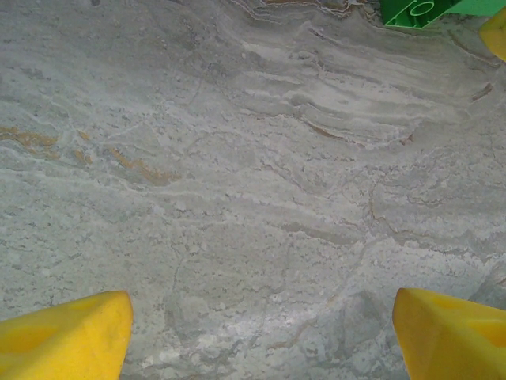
> up or down in the picture so the gripper points at the green lego seen at (401,13)
up
> if the hand moves 30 cm straight ahead, does it still fall short of the green lego seen at (401,13)
no
> Tell me if the green lego seen at (401,13) is further right than the fingers.
yes
